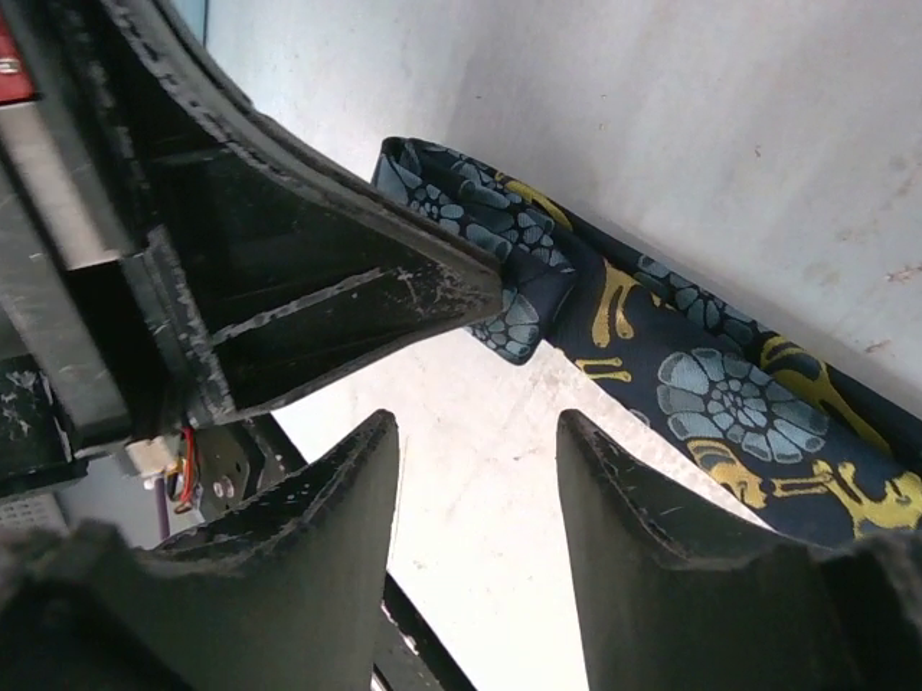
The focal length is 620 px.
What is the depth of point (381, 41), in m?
0.236
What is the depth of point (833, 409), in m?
0.150
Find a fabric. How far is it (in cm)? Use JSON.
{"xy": [834, 464], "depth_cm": 14.6}
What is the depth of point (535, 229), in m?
0.187
